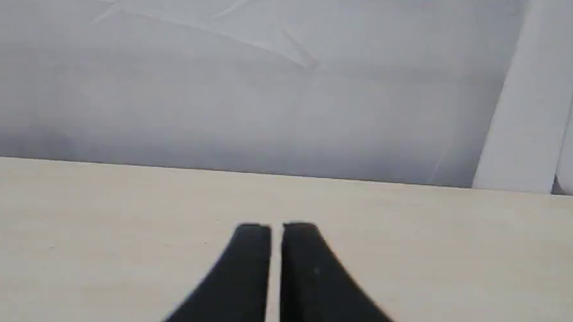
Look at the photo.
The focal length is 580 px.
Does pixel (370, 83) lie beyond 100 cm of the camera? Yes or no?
no
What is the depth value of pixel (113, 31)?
about 68.8 cm
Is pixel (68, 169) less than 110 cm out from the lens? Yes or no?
yes
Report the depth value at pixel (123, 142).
about 74.4 cm
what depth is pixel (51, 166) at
about 68.2 cm
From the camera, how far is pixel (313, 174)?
about 76.8 cm
